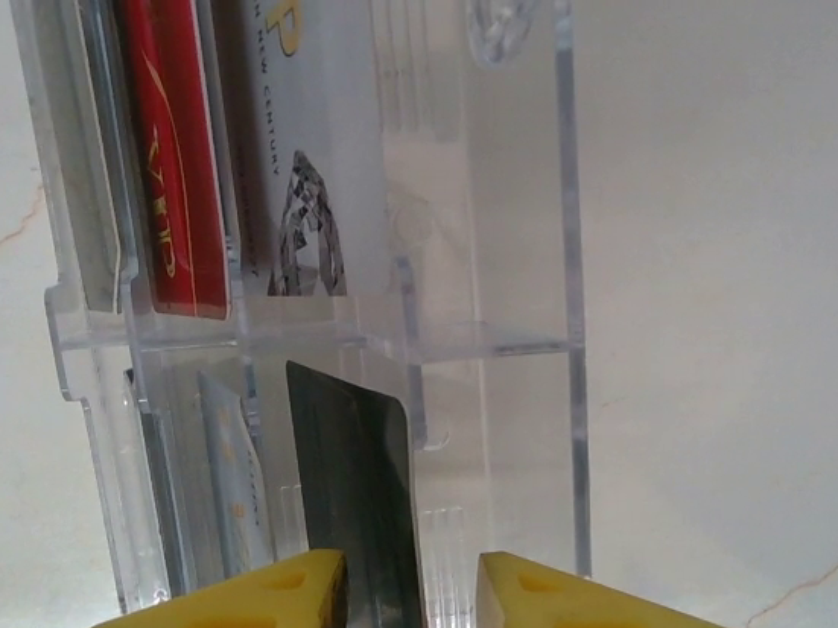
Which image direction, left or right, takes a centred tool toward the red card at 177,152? left
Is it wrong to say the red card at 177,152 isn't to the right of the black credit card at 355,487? no
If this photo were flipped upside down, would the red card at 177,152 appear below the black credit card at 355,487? yes
